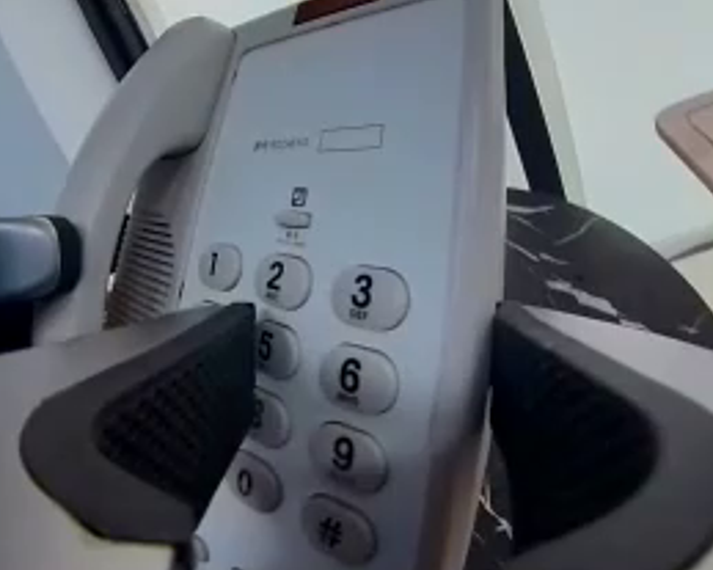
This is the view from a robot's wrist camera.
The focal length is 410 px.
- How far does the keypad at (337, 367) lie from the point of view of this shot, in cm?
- 10.2cm
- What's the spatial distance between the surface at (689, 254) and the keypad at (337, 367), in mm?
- 1286mm
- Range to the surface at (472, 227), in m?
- 0.088m
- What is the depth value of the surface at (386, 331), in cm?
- 9.5cm
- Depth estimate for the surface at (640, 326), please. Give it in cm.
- 32.7cm
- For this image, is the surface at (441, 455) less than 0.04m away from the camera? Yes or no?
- no
